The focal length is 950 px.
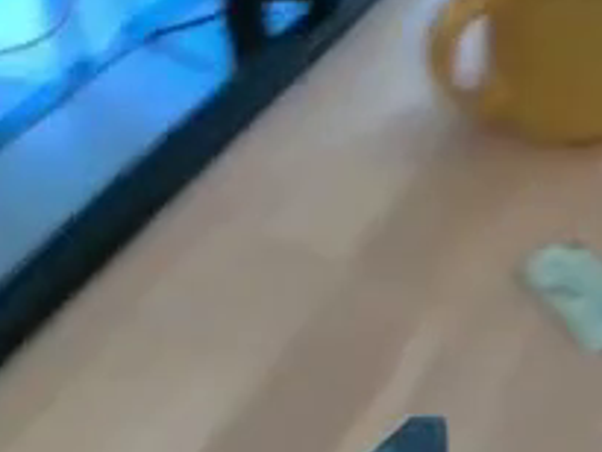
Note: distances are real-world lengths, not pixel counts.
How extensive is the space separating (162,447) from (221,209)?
0.487 ft

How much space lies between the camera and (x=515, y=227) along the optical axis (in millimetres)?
444

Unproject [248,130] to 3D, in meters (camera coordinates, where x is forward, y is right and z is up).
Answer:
(0.531, -0.027, 0.051)

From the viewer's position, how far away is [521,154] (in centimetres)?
49.2

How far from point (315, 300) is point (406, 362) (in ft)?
0.180

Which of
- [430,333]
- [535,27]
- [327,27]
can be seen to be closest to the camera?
[430,333]

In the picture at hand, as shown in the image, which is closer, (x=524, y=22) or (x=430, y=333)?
(x=430, y=333)

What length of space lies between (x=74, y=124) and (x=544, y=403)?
1944 millimetres

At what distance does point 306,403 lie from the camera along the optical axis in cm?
37.0

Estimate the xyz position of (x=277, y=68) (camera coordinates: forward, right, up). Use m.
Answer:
(0.560, -0.012, 0.089)

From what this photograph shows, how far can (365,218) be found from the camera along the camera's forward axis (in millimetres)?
460

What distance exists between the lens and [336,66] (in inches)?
22.82

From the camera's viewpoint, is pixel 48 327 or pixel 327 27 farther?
pixel 327 27

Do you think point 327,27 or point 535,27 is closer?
point 535,27

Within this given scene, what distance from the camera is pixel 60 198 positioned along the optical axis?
196.6 cm

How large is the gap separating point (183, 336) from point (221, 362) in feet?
0.081

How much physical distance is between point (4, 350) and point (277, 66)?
239mm

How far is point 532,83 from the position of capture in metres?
0.478

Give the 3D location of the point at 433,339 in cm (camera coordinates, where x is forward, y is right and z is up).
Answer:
(39.2, 5.6, -4.7)

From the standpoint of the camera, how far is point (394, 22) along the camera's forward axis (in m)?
0.619

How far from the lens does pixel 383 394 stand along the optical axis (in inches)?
14.59

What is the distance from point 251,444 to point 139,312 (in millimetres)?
94

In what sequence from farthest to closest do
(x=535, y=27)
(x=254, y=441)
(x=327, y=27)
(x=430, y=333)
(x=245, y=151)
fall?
(x=327, y=27) > (x=245, y=151) > (x=535, y=27) > (x=430, y=333) > (x=254, y=441)
